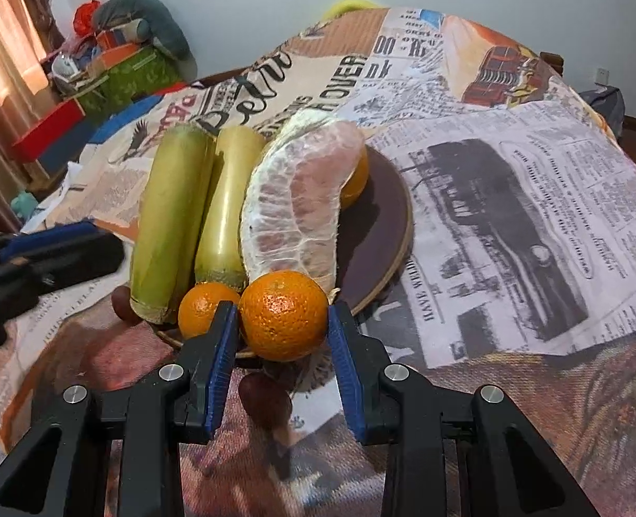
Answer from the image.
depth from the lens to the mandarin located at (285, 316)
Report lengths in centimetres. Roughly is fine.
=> 11 cm
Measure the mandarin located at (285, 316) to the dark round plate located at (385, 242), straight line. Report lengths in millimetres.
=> 84 mm
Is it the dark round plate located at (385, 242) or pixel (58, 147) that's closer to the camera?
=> The dark round plate located at (385, 242)
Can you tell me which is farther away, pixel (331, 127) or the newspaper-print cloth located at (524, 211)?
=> The newspaper-print cloth located at (524, 211)
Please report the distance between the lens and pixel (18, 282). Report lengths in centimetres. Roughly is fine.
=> 7 cm
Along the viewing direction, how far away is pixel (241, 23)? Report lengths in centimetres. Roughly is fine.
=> 122 cm
